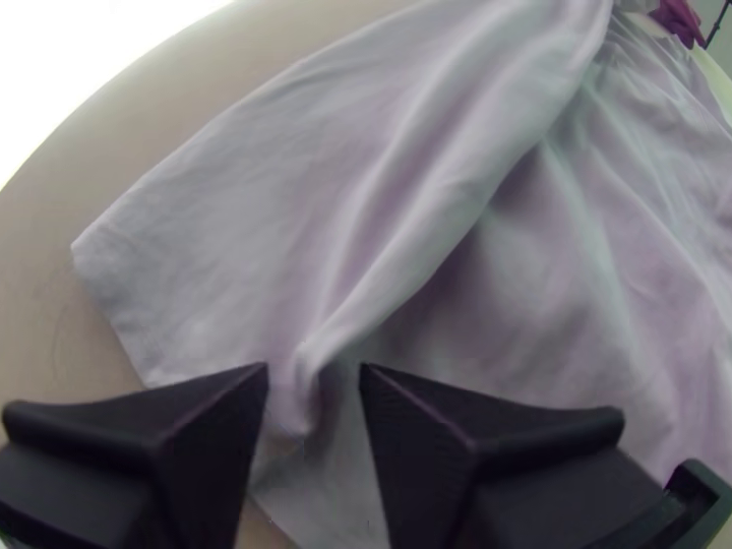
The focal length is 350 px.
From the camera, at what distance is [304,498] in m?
0.111

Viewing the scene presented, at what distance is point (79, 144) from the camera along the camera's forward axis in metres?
0.169

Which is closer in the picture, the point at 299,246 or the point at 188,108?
the point at 299,246

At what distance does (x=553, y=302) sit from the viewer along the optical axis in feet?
0.417

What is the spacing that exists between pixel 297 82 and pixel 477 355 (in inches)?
6.56

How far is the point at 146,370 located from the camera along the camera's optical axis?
12.2 cm

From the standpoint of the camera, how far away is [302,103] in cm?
17.0

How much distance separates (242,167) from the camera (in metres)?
0.155

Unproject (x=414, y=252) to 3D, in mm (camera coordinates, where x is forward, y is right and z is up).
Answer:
(118, 16, 7)

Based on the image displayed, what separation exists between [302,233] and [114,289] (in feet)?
0.297

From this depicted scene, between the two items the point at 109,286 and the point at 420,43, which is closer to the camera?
the point at 109,286

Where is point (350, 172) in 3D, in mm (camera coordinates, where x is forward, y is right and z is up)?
(155, -6, 46)

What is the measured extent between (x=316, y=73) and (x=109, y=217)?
0.453ft

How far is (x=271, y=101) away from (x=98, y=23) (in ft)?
1.067

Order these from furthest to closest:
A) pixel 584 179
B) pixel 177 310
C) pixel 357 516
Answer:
pixel 584 179 → pixel 177 310 → pixel 357 516

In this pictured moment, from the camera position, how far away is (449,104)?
14.2 cm

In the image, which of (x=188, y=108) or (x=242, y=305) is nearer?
(x=242, y=305)

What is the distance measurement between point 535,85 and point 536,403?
0.148 metres

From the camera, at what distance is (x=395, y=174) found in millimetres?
133

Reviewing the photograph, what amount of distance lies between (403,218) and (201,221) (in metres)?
0.088

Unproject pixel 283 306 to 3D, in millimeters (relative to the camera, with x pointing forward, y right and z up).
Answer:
(132, -32, -12)

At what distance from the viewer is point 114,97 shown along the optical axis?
18.2 centimetres

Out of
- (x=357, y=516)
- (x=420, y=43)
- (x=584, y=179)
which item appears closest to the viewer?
(x=357, y=516)
